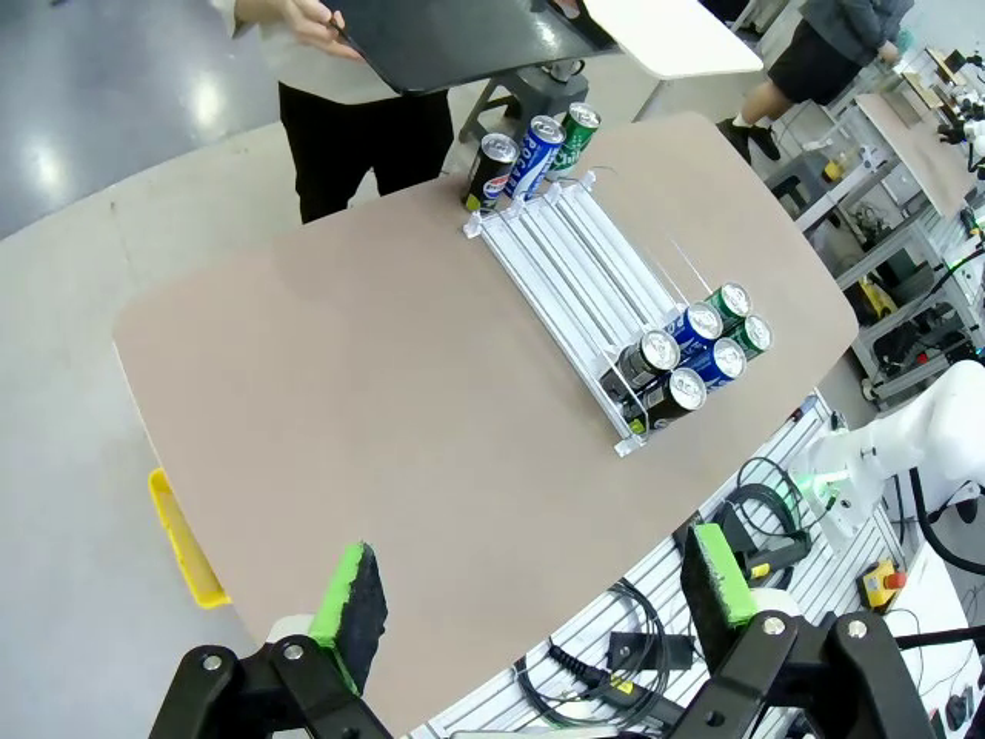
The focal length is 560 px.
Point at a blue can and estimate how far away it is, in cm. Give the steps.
Position in the image: (696, 330)
Opposite edges: (683, 313), (706, 346)
Size in pixels = sqrt((706 - 683)^2 + (346 - 313)^2) = 40 px
Real size: about 4.9 cm
Depth = focal length * real size / size in pixels = 560 * 4.9 / 40 = 68.6 cm
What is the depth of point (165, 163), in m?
1.611
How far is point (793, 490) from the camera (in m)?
0.955
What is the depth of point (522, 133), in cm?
185.0
